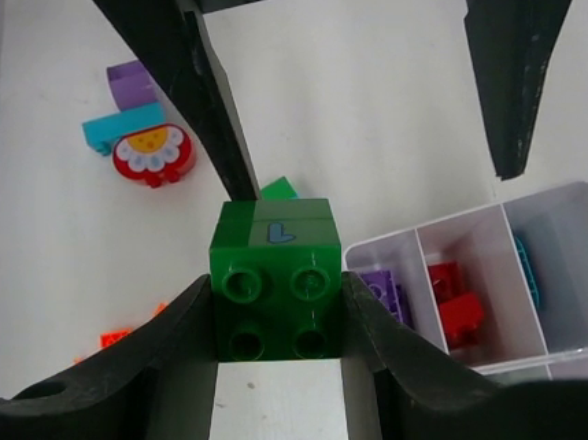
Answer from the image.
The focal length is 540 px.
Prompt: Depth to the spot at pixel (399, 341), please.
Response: In camera coordinates, the spot at pixel (399, 341) has a depth of 95 millimetres.

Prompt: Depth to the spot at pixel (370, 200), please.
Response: In camera coordinates, the spot at pixel (370, 200) has a depth of 450 millimetres.

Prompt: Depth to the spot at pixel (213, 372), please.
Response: In camera coordinates, the spot at pixel (213, 372) has a depth of 130 millimetres.

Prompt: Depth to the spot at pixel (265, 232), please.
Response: In camera coordinates, the spot at pixel (265, 232) has a depth of 137 millimetres.

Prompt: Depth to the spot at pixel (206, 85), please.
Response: In camera coordinates, the spot at pixel (206, 85) has a depth of 141 millimetres.

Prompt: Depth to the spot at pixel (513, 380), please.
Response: In camera coordinates, the spot at pixel (513, 380) has a depth of 335 millimetres.

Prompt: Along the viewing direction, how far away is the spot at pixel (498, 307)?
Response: From the lens, the spot at pixel (498, 307) is about 357 millimetres away.

